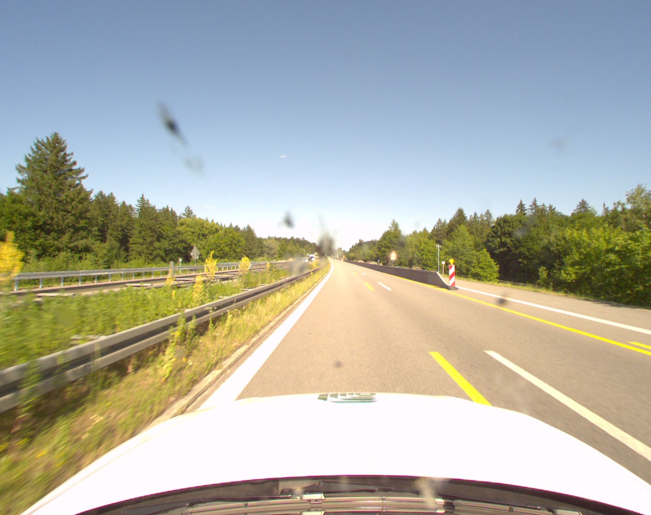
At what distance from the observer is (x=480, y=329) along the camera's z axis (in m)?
7.33

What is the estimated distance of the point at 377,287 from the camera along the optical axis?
1891 cm

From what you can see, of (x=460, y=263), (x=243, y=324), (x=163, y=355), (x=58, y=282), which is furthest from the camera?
(x=460, y=263)

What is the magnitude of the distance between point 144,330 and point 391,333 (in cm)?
462

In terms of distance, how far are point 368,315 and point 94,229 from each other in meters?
45.9

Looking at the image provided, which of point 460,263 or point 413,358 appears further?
point 460,263

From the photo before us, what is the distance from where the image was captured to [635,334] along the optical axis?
21.6 ft

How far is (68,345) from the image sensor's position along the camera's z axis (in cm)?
347

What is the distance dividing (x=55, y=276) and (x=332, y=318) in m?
17.6

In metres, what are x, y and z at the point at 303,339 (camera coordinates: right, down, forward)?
(-0.42, 1.56, 6.93)

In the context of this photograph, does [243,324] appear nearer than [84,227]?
Yes

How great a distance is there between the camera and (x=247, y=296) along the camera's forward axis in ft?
29.6

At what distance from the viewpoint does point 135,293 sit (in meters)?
5.34

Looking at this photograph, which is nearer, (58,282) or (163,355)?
(163,355)

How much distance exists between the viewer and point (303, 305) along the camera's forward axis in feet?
40.1

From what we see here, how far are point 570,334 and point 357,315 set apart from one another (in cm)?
494

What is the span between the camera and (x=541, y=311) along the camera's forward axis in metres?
9.62

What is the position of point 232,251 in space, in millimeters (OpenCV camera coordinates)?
(-17757, -1168, 69890)

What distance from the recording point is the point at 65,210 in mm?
42150

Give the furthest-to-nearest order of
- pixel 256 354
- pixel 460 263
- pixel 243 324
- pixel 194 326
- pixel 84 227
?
pixel 84 227 > pixel 460 263 > pixel 243 324 > pixel 256 354 > pixel 194 326

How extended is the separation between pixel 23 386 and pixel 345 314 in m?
7.75

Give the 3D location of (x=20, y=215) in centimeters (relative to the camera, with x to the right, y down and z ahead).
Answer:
(-3023, -416, 3708)

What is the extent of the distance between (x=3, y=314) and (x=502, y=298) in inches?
525
